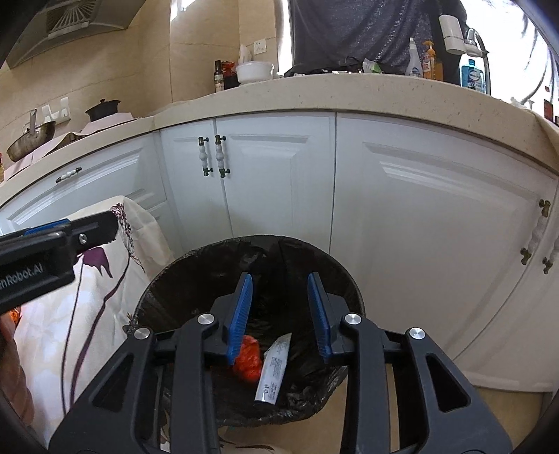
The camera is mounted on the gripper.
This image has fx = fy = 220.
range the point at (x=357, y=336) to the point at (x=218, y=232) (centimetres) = 72.8
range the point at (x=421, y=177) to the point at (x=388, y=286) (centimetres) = 24.1
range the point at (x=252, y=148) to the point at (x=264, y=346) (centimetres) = 41.3
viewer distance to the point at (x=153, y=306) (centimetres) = 23.2
